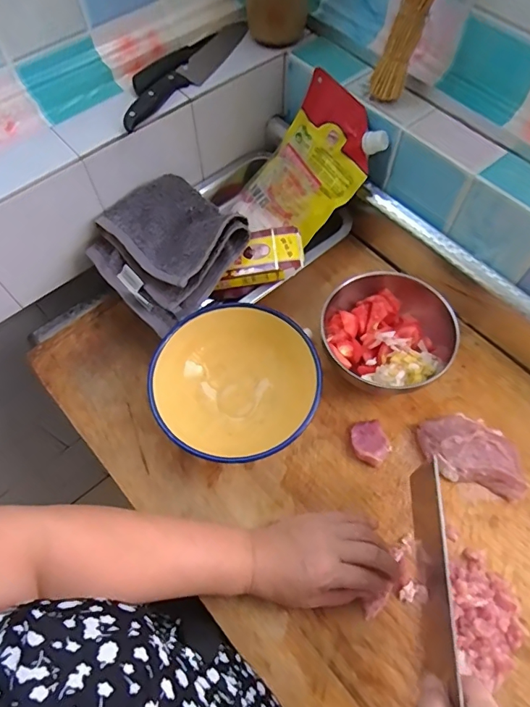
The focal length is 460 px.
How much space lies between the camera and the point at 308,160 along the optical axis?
0.592 meters

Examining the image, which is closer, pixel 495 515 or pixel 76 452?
pixel 495 515

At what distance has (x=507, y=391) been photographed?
0.544m

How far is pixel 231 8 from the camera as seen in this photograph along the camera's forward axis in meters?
0.592

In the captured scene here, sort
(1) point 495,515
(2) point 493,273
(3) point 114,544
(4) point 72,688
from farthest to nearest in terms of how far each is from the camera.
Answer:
(2) point 493,273
(1) point 495,515
(3) point 114,544
(4) point 72,688

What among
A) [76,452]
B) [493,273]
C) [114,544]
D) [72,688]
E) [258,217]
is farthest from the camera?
[76,452]

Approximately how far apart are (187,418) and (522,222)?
15.95 inches

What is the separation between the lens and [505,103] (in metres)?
0.496

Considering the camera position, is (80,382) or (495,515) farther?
(80,382)

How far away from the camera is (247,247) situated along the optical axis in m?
0.548

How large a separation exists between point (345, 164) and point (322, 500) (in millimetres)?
399

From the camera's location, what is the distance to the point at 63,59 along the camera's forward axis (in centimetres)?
51.6

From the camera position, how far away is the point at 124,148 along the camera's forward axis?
1.707ft

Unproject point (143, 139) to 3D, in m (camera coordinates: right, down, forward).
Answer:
(-0.140, -0.246, 0.531)

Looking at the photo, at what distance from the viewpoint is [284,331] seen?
1.734 ft

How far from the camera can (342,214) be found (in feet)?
1.968

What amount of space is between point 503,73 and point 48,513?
23.31 inches

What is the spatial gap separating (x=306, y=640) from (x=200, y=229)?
0.450 meters

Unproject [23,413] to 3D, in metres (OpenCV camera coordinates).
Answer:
(-0.464, 0.116, 0.885)

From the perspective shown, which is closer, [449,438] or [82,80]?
[449,438]

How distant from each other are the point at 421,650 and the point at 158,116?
24.17 inches

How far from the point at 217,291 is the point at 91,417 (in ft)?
0.689

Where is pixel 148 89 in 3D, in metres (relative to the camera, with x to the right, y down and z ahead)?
(-0.133, -0.301, 0.526)
